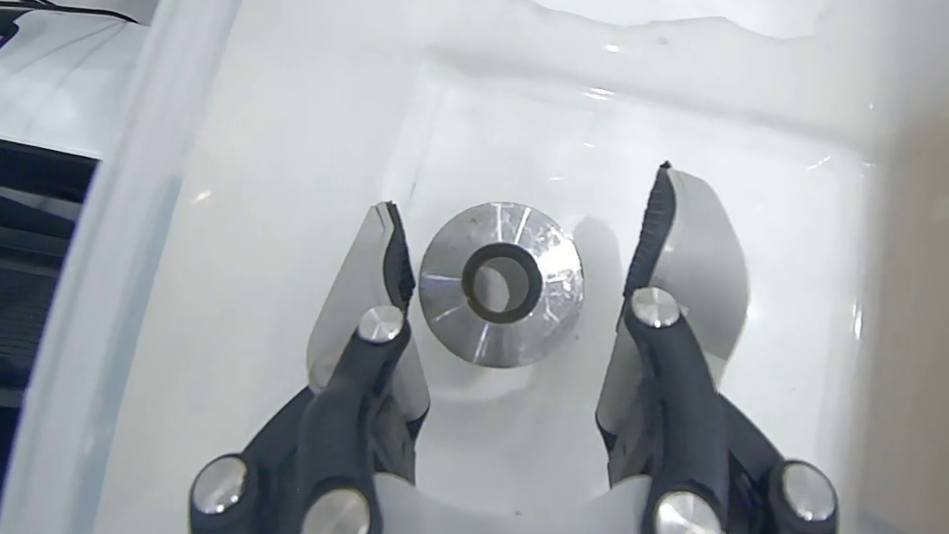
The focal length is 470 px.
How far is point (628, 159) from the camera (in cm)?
16.7
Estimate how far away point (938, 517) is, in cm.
11.7
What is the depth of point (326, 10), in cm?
10.6
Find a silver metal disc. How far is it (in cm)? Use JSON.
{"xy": [498, 275], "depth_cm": 10.9}
